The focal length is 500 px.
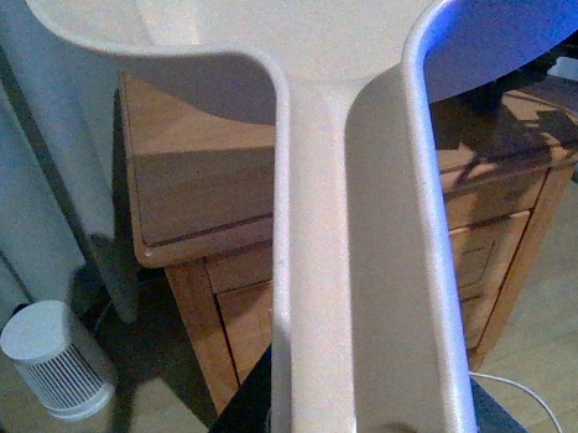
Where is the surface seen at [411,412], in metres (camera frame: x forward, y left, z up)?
(0.070, -0.018, -0.029)

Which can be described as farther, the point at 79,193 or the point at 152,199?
the point at 79,193

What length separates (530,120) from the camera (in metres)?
0.532

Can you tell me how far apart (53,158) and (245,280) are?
0.385 metres

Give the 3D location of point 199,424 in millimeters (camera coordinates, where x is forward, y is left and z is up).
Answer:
(811, 149, -349)

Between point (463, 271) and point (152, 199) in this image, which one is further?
point (463, 271)

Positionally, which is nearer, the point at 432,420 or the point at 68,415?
the point at 432,420

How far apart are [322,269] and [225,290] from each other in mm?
418

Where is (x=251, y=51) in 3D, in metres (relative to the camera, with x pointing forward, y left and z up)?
(0.094, 0.007, 0.031)

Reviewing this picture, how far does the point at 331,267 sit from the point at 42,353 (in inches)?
29.86

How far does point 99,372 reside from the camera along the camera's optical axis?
0.828m

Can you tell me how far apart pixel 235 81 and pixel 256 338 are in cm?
49.6

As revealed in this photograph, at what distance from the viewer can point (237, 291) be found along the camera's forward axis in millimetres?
507

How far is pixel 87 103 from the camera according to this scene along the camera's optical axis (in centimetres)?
76.8

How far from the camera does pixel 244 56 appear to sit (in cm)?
9.6

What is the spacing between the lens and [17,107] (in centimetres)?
71.9

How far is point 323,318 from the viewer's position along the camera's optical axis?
0.089m

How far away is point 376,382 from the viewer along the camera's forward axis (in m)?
0.079

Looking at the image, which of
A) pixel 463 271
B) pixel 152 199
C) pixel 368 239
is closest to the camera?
pixel 368 239

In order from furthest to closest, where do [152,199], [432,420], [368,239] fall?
[152,199] > [368,239] > [432,420]

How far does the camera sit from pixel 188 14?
213 millimetres

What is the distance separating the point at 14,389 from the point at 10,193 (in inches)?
14.98

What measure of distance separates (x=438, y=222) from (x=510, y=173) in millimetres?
471
